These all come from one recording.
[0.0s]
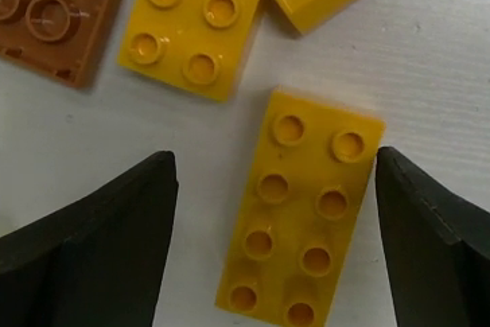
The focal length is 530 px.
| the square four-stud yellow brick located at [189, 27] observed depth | 0.141 meters |
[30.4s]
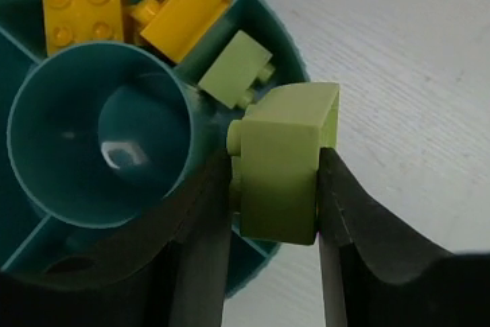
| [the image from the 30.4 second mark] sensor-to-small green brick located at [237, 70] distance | 0.242 meters |
